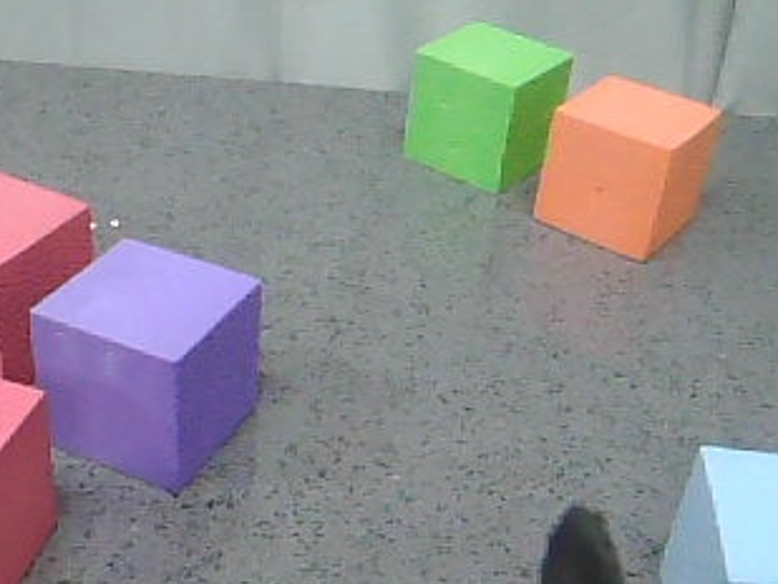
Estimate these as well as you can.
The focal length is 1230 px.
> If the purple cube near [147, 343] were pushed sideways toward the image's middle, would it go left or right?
right
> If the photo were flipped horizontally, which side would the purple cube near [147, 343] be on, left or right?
right
